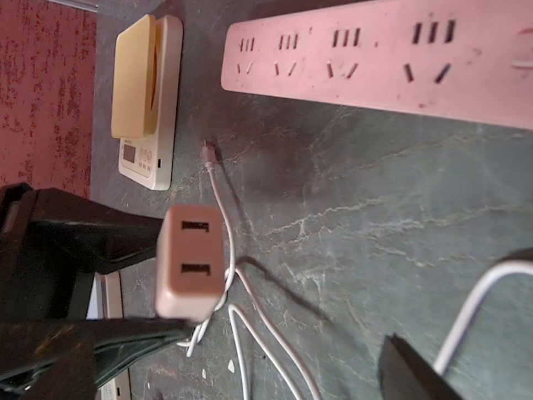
With a barrier placed midway between the pink power strip at (x=453, y=69) and the pale pink charger cube at (x=189, y=260), which side of it in the image, left or right, would the arm reach to grab the pink power strip at (x=453, y=69)?
right
Suppose a toy car drives from the pink power strip at (x=453, y=69) straight to the photo's right side. Does it have to cross the middle of the photo?
no
